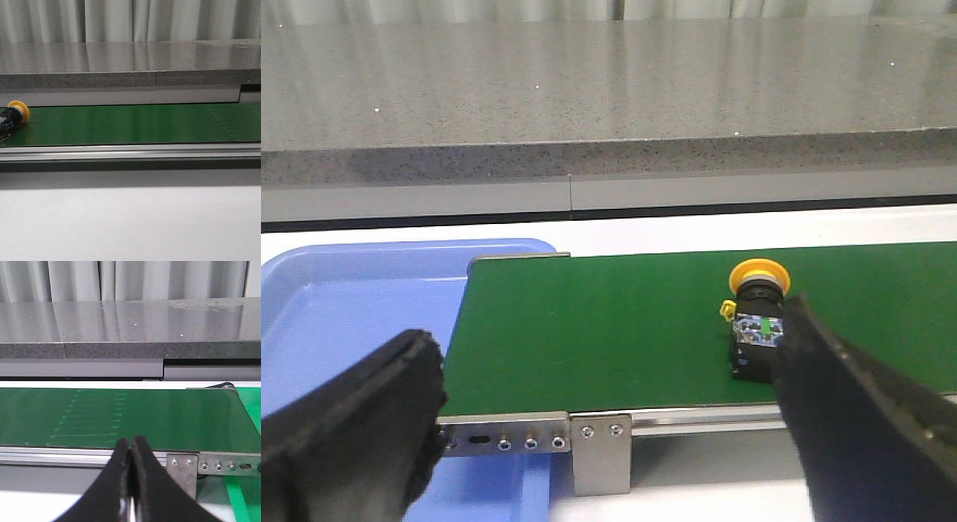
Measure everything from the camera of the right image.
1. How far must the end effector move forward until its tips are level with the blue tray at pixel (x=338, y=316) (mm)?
303
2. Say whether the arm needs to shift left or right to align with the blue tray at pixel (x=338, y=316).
left
